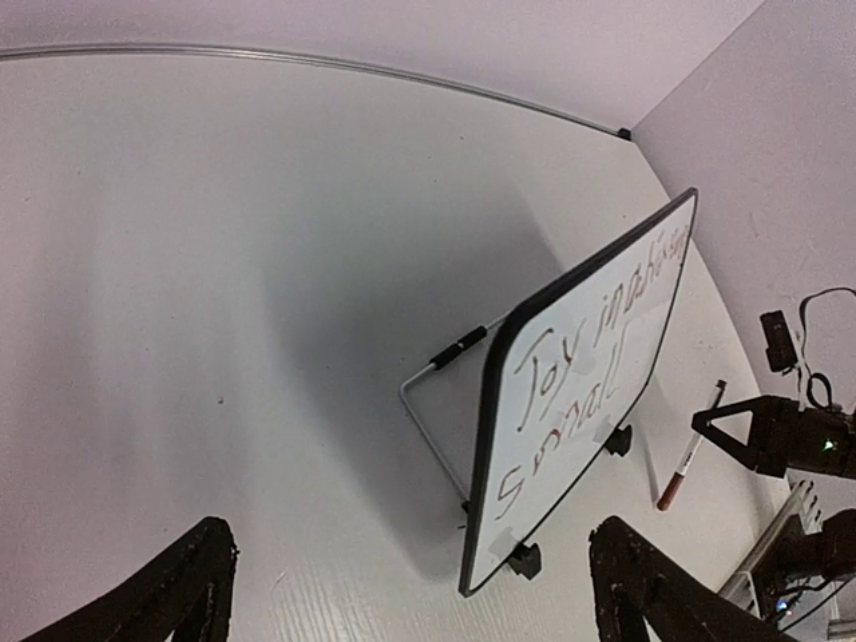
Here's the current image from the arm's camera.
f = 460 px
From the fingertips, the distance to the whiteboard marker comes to 437 millimeters.
